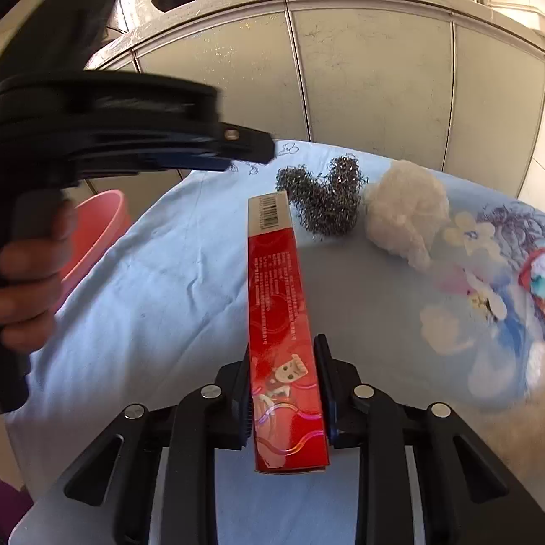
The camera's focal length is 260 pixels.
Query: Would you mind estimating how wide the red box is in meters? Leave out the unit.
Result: 0.022
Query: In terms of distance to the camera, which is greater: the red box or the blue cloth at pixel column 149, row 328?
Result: blue cloth
